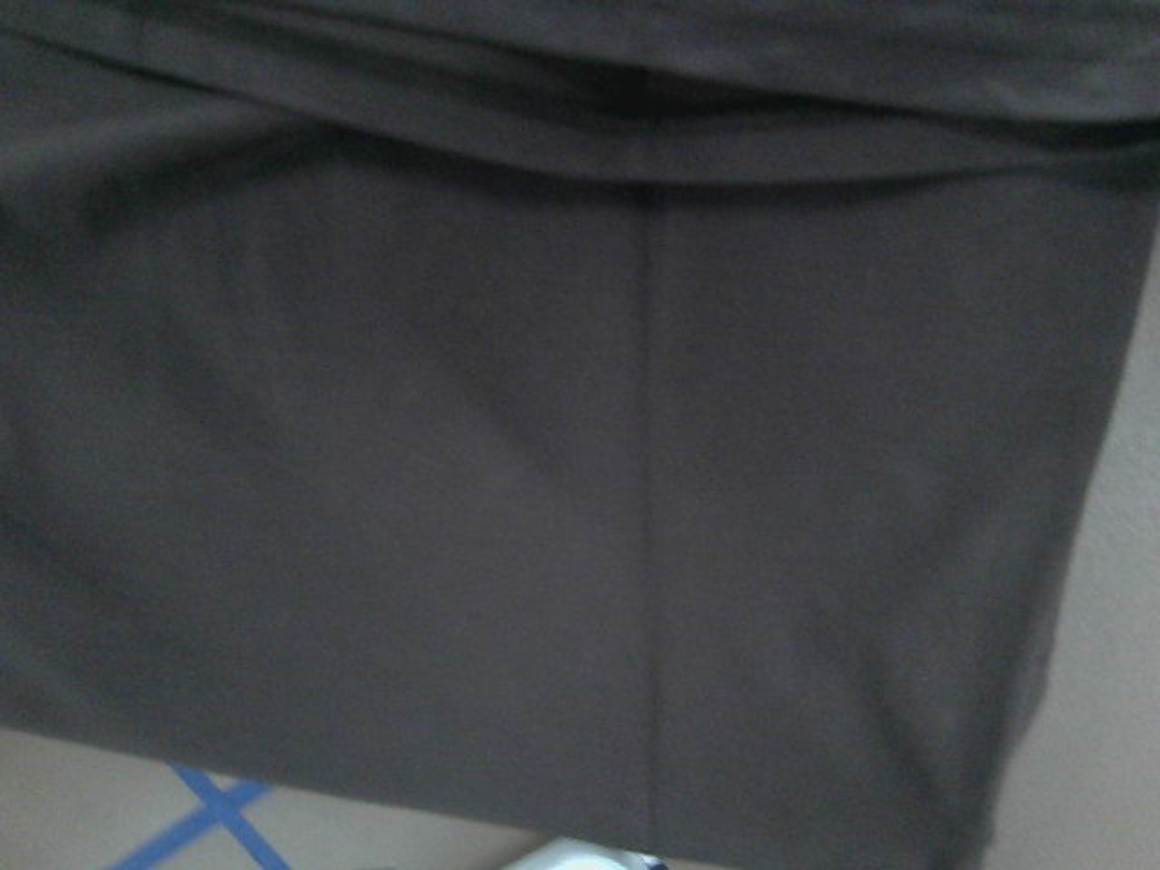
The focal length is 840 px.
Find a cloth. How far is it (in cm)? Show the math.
Pixel: (562, 444)
Edge pixels: (484, 817), (585, 57)
Size in pixels = √((585 - 484)² + (817 - 57)²) = 767 px
Real size ≈ 26.4 cm
Depth = focal length × real size / size in pixels = 840 × 26.4 / 767 = 28.9 cm
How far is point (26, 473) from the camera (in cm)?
28.9
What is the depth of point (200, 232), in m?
0.26
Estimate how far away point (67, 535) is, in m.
0.29
